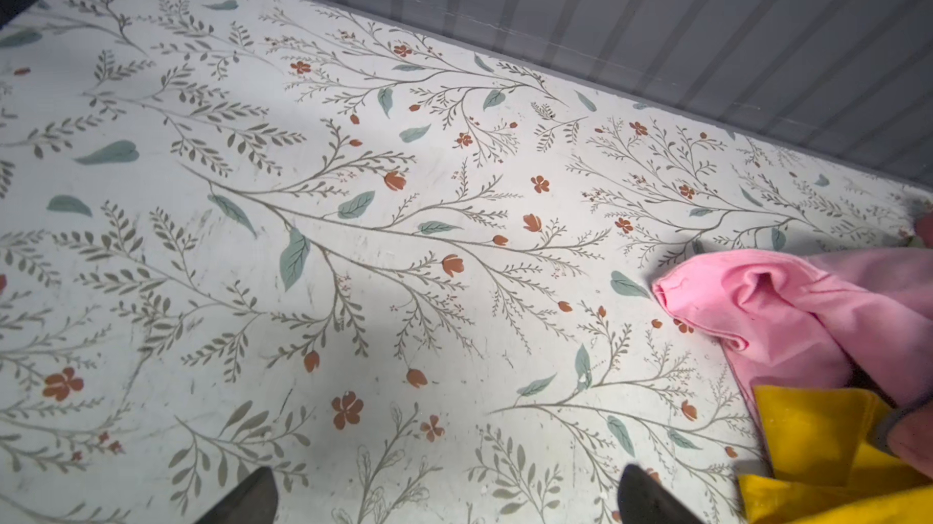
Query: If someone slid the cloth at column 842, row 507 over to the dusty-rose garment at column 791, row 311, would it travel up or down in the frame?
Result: Up.
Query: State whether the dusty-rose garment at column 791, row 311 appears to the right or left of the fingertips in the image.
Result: Right.
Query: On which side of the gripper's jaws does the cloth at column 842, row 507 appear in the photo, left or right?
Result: Right.
